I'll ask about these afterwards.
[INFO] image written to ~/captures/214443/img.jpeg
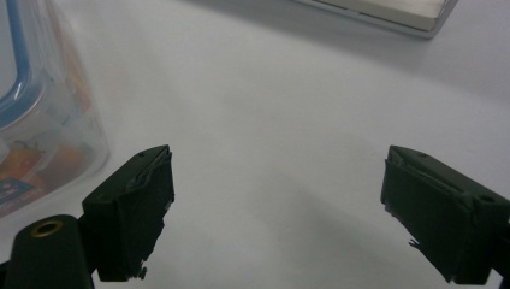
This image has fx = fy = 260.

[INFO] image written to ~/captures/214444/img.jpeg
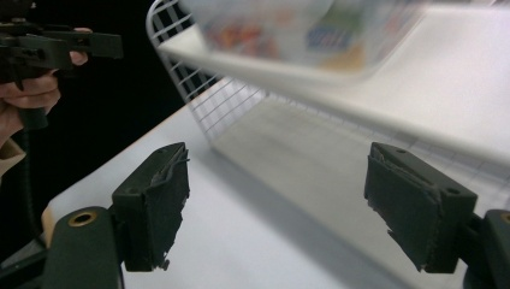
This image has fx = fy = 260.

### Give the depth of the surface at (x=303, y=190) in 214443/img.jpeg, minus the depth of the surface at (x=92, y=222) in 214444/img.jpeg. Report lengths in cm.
8.6 cm

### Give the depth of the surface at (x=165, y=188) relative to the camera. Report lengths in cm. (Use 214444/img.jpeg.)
7.6 cm

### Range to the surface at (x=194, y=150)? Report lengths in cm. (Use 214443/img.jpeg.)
16.4 cm

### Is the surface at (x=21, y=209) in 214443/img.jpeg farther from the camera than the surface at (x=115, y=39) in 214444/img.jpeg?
No

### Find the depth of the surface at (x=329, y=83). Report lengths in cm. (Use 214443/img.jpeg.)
18.1 cm

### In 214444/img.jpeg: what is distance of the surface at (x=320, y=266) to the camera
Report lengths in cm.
29.6 cm

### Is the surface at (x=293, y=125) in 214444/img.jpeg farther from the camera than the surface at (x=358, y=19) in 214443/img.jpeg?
Yes

